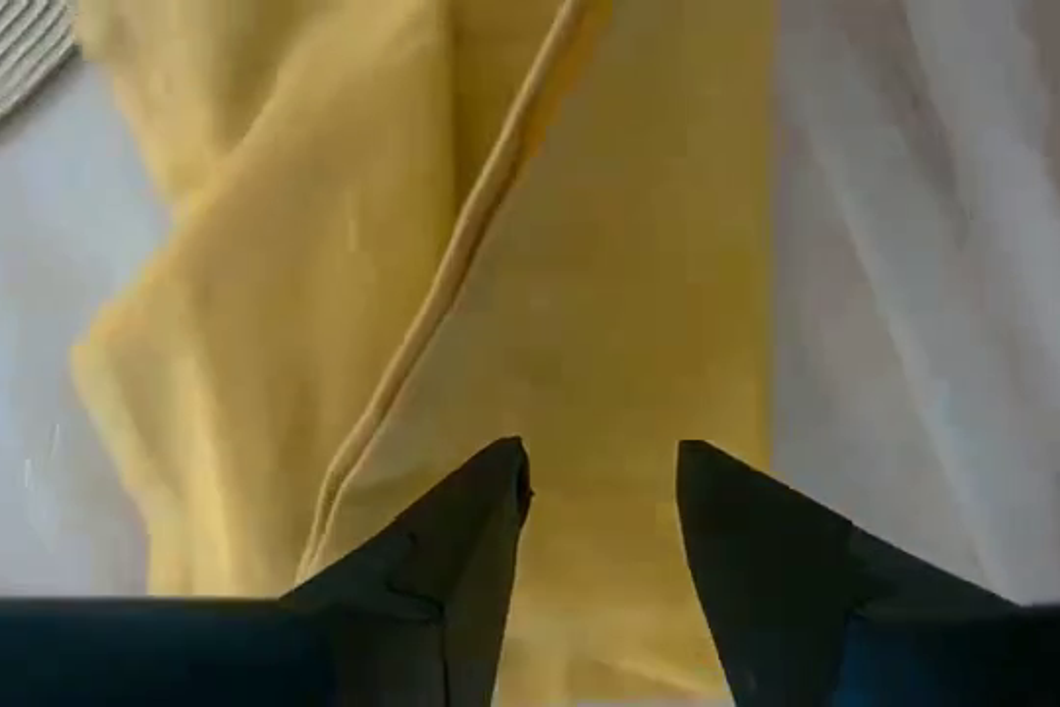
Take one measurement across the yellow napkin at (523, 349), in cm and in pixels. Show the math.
Actual size ≈ 21.2 cm
Endpoints: (79, 346), (768, 352)
Apparent size = √((768 - 79)² + (352 - 346)²) = 689 px
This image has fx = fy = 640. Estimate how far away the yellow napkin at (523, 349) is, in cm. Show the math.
Distance = focal length × actual size / apparent size = 640 × 21.2 / 689 = 19.7 cm
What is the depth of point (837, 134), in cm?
19.1
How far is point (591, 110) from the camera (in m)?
0.186
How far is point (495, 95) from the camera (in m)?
0.189
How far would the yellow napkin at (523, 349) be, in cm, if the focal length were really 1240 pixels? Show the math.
Distance = focal length × actual size / apparent size = 1240 × 21.2 / 689 = 38.2 cm
